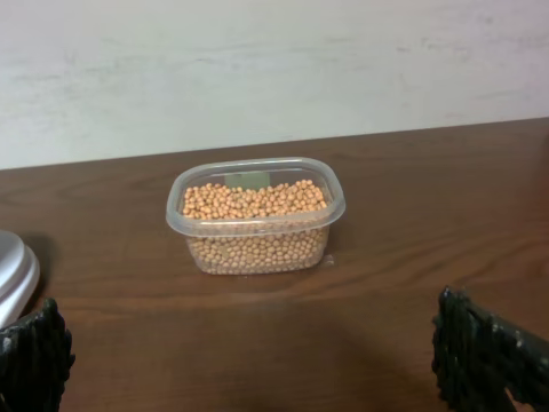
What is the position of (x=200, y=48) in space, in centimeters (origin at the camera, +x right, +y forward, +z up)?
(-10.7, 52.9, 22.8)

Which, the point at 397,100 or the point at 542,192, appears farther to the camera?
the point at 397,100

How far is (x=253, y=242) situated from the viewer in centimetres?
31.5

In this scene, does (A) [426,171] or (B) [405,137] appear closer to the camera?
(A) [426,171]

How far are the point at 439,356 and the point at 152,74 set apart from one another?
0.55 metres

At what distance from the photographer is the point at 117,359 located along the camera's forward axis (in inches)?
10.91

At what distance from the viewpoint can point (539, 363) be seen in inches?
2.56

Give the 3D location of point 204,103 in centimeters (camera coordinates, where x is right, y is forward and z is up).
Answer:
(-11.0, 57.0, 15.9)

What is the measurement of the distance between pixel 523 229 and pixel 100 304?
1.379 feet

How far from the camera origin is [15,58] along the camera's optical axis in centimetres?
49.7

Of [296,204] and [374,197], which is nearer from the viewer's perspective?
[296,204]

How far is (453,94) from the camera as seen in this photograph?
621 mm

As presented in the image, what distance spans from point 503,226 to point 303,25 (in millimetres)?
366

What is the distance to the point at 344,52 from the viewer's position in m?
0.56

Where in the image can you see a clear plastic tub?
(253,229)

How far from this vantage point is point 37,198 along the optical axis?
0.50 m

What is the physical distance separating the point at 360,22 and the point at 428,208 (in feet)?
0.96

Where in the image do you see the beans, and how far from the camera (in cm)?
(253,205), 36.6 cm

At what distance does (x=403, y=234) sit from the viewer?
1.303 ft
